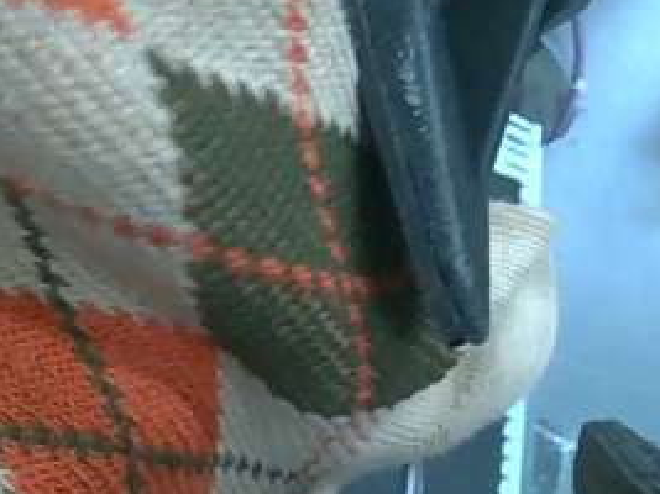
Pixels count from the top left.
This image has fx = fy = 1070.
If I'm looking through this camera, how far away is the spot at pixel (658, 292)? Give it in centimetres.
67.7 cm
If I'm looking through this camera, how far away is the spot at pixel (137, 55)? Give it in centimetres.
9.6 cm
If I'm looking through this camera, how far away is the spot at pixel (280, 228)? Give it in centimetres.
10.5 cm
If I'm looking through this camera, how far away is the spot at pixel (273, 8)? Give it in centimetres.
10.4 cm
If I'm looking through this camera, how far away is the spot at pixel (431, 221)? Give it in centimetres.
11.2 cm
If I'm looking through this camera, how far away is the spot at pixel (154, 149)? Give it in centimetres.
9.8 cm
